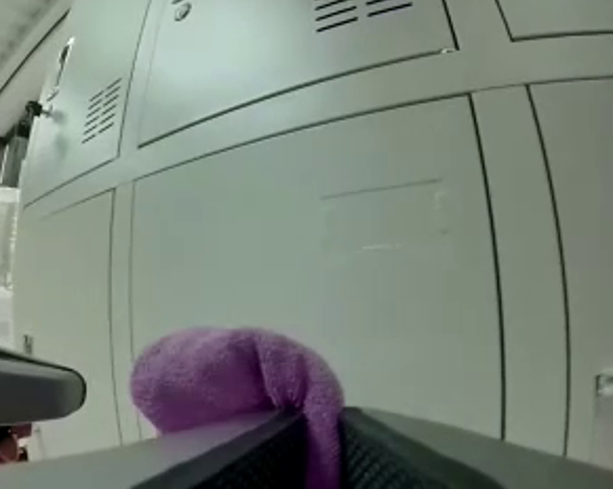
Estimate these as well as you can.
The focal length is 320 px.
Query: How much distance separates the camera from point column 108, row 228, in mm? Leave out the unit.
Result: 263
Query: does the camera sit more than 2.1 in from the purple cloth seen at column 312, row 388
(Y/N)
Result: Y.
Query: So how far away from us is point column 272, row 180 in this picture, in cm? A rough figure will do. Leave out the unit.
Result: 19
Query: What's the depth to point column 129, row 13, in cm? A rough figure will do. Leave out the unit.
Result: 31
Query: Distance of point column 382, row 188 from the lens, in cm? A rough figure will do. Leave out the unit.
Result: 16
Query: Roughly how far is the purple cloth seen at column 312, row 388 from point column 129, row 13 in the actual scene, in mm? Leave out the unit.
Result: 448
